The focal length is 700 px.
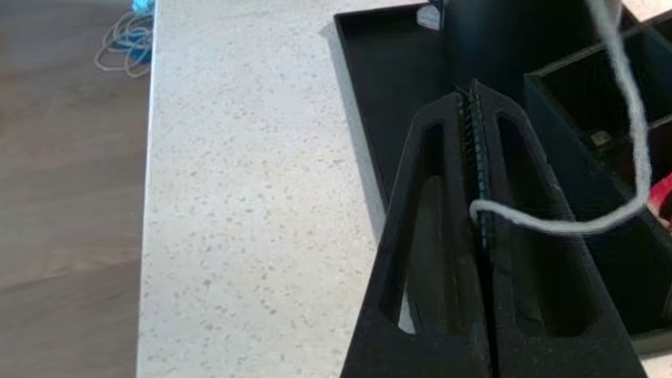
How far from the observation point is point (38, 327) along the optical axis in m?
1.476

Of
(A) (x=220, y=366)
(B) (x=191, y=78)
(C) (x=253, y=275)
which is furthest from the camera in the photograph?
(B) (x=191, y=78)

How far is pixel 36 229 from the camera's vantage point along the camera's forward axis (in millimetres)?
1692

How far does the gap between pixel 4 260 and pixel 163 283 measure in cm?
136.0

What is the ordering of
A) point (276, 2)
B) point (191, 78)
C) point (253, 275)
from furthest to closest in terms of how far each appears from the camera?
point (276, 2), point (191, 78), point (253, 275)

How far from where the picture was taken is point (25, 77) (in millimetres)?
2207

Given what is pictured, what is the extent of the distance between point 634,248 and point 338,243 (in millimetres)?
176

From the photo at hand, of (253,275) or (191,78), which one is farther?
(191,78)

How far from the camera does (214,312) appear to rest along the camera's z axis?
0.403 meters

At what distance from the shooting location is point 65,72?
2.190 meters

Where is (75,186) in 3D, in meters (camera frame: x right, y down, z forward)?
(-0.627, -0.011, 1.787)

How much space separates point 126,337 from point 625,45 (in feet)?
3.997

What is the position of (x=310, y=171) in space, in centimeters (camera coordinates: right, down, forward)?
(-1.5, -1.3, 48.4)

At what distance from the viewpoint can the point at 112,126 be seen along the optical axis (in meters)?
1.938

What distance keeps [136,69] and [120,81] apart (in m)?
0.061

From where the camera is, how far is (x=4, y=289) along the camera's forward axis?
157.2 cm

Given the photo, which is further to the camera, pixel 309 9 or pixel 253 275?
pixel 309 9

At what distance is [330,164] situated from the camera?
1.591 ft

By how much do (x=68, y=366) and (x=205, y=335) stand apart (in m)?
1.120

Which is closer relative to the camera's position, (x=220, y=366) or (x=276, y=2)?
(x=220, y=366)

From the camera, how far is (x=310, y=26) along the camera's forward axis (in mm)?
631

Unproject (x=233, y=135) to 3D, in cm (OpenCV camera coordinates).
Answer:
(-7.3, -4.0, 52.7)

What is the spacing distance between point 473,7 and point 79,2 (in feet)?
7.762
